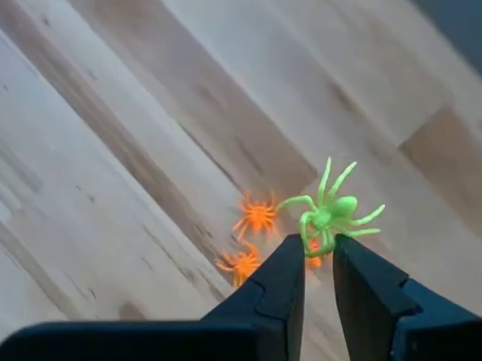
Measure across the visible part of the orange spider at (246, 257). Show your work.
Actual span ~ 2.3 cm
Opposite edges: (230, 271), (257, 248)
Span in pixels = sqrt((257 - 230)**2 + (271 - 248)**2) = 35 px
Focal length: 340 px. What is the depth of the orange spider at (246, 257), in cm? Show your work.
Distance = focal length * actual span / span in pixels = 340 * 2.3 / 35 = 22.3 cm
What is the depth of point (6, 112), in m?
0.221
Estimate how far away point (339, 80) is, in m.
0.205
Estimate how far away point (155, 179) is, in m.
0.215
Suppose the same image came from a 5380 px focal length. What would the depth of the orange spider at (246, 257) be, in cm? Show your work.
Distance = focal length * actual span / span in pixels = 5380 * 2.3 / 35 = 353.5 cm
